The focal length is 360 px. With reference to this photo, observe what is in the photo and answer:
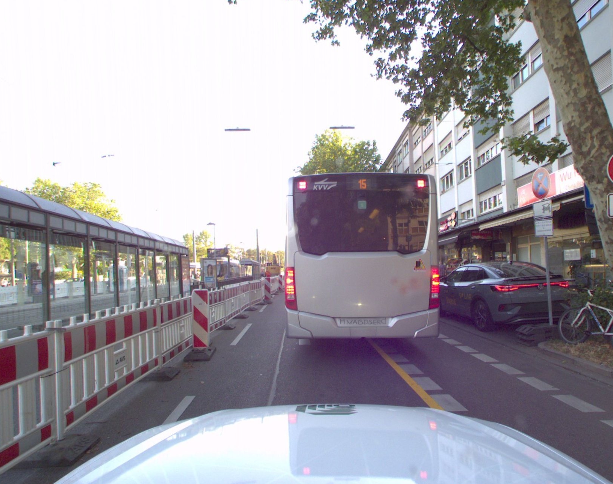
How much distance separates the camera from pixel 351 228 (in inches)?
231

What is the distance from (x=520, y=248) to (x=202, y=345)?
1724 centimetres

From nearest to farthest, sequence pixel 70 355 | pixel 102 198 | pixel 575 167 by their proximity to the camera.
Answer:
1. pixel 70 355
2. pixel 575 167
3. pixel 102 198

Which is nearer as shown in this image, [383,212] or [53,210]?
[383,212]

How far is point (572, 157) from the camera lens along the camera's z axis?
5613 millimetres

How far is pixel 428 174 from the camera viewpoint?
590 centimetres

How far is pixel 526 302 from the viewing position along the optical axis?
747 centimetres

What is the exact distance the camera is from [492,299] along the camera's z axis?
7752 millimetres

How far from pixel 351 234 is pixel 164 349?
337cm

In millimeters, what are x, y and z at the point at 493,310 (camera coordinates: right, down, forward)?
(4113, 1481, 7755)

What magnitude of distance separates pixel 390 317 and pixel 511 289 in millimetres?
3430

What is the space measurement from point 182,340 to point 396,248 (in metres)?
3.99

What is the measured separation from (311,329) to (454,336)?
3.85 metres

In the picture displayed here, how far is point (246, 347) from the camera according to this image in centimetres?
688

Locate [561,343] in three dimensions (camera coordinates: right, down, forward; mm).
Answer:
(4476, 1741, 6097)

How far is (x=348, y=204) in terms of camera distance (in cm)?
578

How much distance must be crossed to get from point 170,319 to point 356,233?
338cm

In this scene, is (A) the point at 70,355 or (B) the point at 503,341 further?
(B) the point at 503,341

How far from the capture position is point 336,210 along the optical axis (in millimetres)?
5946

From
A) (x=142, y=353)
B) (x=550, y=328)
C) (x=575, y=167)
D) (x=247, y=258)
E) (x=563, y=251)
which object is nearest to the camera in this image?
(x=142, y=353)

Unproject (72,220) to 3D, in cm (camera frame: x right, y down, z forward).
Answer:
(-487, -42, 788)

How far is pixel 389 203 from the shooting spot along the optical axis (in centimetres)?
585
